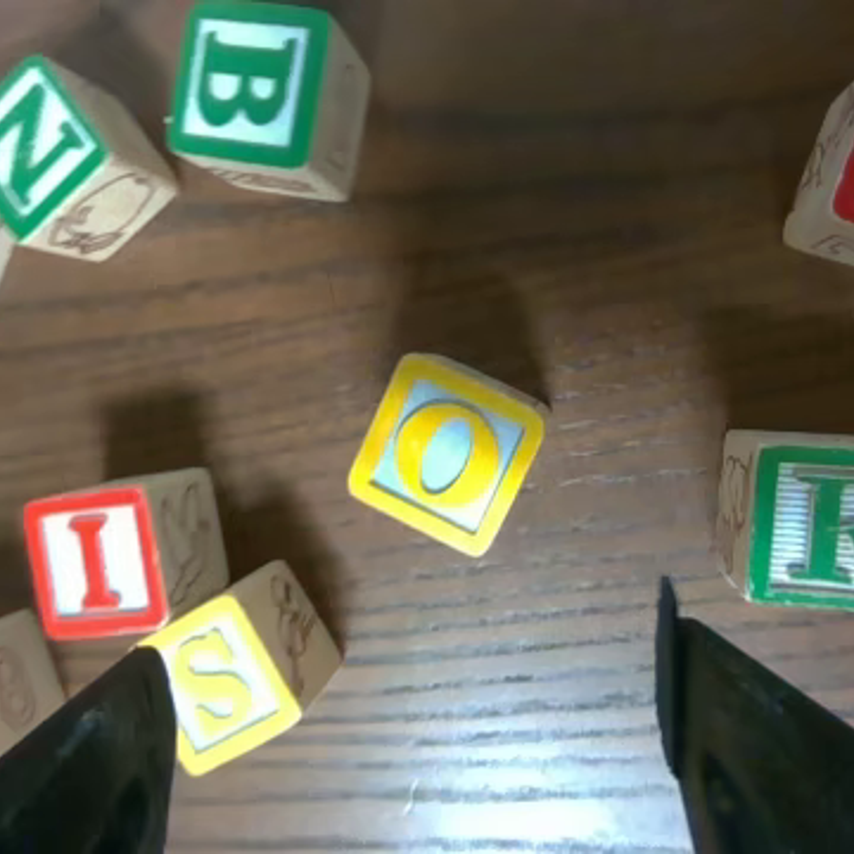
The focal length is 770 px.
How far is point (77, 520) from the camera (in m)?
0.16
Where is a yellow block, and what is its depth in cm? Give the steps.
Pixel: (437, 394)
Edge pixels: (410, 523), (485, 375)
Size in the image = sqrt((485 - 410)^2 + (523 - 375)^2) = 166 px
Real size ≈ 3.1 cm
Distance = focal length * real size / size in the image = 770 * 3.1 / 166 = 14.4 cm
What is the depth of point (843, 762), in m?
0.06
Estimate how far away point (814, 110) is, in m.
0.15
